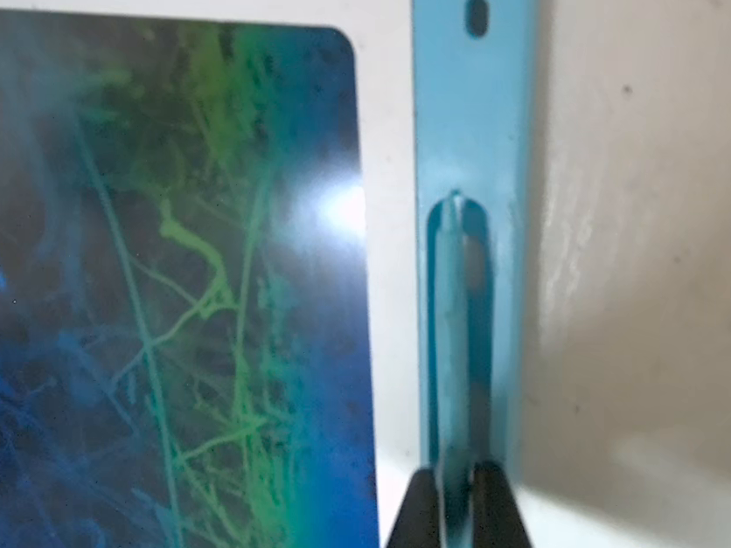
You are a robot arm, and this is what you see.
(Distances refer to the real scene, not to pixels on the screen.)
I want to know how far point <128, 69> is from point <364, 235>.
0.046 meters
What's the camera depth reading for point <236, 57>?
0.088 meters
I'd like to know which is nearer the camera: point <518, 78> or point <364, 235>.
point <518, 78>
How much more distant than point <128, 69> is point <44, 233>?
0.024 meters
